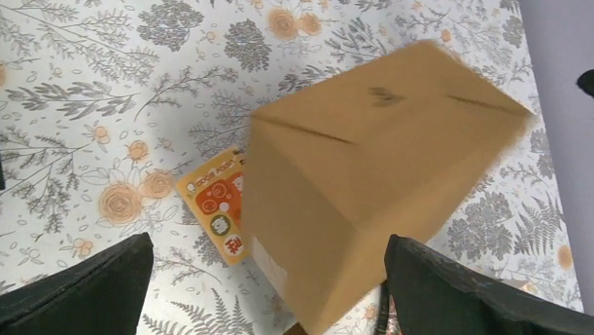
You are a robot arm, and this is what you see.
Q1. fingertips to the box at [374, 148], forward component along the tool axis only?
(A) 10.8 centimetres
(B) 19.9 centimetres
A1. A

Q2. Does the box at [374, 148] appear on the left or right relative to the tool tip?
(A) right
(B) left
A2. A

